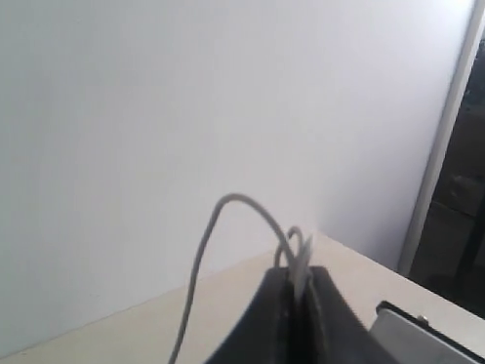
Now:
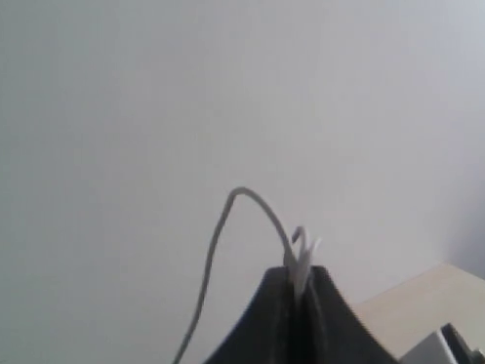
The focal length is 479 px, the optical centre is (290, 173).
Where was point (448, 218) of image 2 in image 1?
[322, 191]
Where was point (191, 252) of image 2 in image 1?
[62, 200]
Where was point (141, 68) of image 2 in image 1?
[16, 6]
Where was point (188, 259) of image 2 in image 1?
[59, 207]
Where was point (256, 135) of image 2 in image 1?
[137, 90]
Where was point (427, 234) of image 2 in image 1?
[302, 204]
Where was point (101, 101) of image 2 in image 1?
out of view
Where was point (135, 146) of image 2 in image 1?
[4, 85]
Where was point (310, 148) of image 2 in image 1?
[193, 110]
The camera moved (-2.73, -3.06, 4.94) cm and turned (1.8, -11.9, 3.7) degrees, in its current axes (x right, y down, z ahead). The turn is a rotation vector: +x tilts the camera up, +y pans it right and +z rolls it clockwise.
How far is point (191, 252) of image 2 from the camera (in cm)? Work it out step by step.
Match in image 1: (62, 200)
Lens distortion: small
With the camera's turn undone = (62, 200) rotated by (-1.8, 11.9, -3.7) degrees = (177, 223)
Parallax in y = 223 - 252 = -29 px
Pixels from centre = 223 - 173 = 50 px
Depth = (focal length · move down - pixels from centre · move ahead) / parallax = (479 · (-3.06) - 50 · 4.94) / (-29) = (-1465.74 - 247) / (-29) = -1712.74 / (-29) = 59.1 cm
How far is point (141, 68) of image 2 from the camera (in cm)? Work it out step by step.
Match in image 1: (16, 6)
Lens distortion: small
With the camera's turn undone = (16, 6) rotated by (-1.8, 11.9, -3.7) degrees = (129, 50)
Parallax in y = 50 - 68 = -18 px
Pixels from centre = 50 - 173 = -123 px
Depth = (focal length · move down - pixels from centre · move ahead) / parallax = (479 · (-3.06) - (-123) · 4.94) / (-18) = (-1465.74 - (-607.62)) / (-18) = -858.12 / (-18) = 47.7 cm
